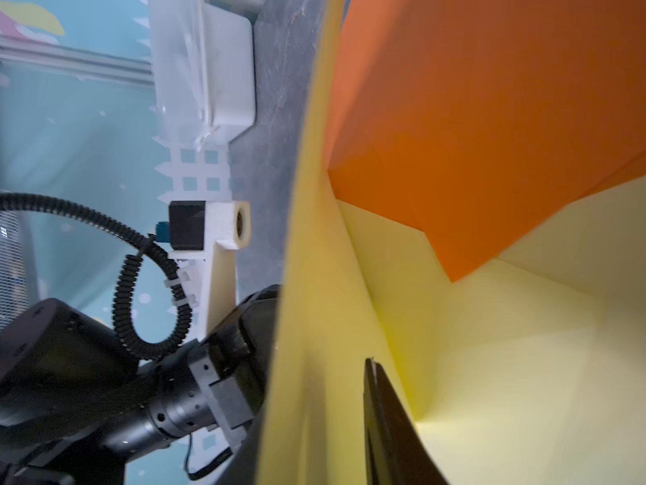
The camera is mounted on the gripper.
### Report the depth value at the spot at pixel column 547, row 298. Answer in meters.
0.105 meters, roughly.

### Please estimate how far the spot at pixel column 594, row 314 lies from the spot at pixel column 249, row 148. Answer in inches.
~18.3 inches

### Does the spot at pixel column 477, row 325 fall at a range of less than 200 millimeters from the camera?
Yes

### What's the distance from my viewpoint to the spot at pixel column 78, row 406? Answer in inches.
That's 6.3 inches.

